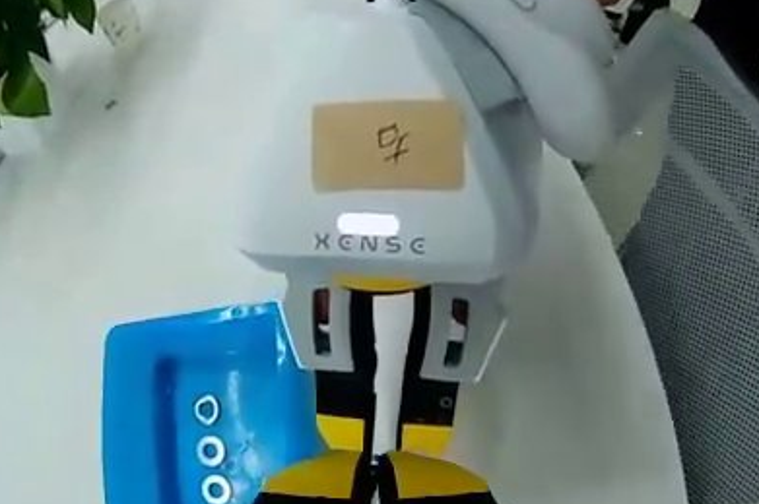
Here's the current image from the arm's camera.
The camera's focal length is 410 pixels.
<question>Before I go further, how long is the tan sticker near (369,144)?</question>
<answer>0.025 m</answer>
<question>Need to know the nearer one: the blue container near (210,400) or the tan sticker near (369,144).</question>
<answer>the tan sticker</answer>
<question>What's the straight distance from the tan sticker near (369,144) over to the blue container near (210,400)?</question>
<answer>0.231 m</answer>
